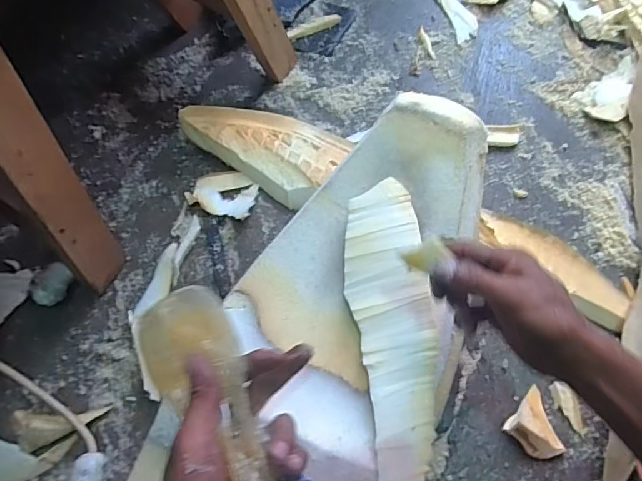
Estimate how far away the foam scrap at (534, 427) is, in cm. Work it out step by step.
Opposite edges: (530, 387), (561, 455)
Physical span ≈ 8.7 cm
Span in the image = √((561 - 530)² + (455 - 387)²) = 75 px
Focal length ≈ 470 px
Depth = focal length · physical span / span in the image = 470 · 8.7 / 75 = 54.5 cm
